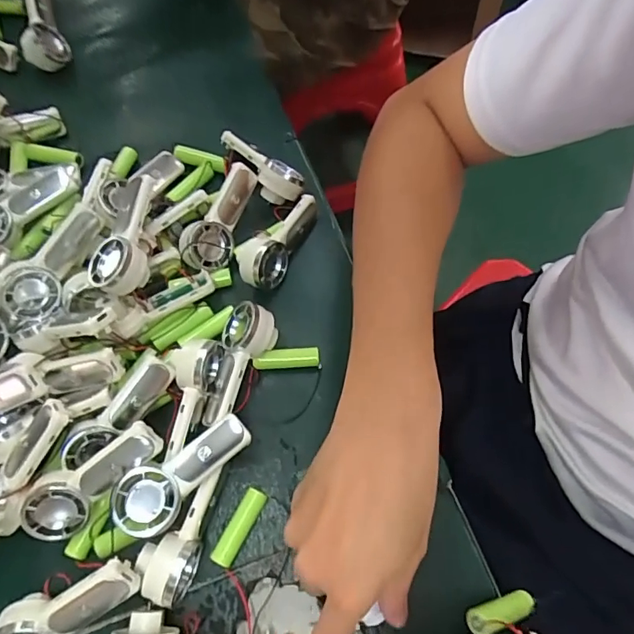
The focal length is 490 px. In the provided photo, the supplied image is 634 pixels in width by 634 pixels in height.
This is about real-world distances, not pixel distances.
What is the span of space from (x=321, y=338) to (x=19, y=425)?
221mm

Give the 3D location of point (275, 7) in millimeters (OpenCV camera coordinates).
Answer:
(-58, -433, 687)

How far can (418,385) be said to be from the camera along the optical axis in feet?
0.878

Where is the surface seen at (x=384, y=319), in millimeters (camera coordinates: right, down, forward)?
(42, 2, 303)

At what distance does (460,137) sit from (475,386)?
9.07 inches

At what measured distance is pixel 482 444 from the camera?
43.1cm

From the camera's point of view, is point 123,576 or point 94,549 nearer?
point 123,576

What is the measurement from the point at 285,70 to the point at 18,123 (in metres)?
0.439

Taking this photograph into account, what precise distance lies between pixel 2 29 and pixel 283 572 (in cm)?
60.0

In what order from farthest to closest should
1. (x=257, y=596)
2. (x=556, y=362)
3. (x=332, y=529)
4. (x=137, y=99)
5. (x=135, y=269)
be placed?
(x=137, y=99) > (x=556, y=362) > (x=135, y=269) > (x=257, y=596) > (x=332, y=529)

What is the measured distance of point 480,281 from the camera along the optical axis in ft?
2.381

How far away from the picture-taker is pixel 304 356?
36.6cm

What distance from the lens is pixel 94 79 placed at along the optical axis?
1.619 feet

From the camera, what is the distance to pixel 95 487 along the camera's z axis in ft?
1.003

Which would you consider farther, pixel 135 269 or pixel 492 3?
pixel 492 3

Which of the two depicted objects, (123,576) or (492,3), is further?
(492,3)

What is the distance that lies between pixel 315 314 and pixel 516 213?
0.349 m

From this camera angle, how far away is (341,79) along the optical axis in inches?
32.78

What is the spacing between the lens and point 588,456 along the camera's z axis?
37.6 centimetres

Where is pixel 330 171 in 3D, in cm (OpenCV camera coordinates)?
(3.6, -39.4, 133.5)

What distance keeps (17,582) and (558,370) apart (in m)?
0.419

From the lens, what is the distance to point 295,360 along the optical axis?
0.365m

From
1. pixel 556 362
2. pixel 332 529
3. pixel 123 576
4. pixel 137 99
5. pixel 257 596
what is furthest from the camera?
pixel 137 99
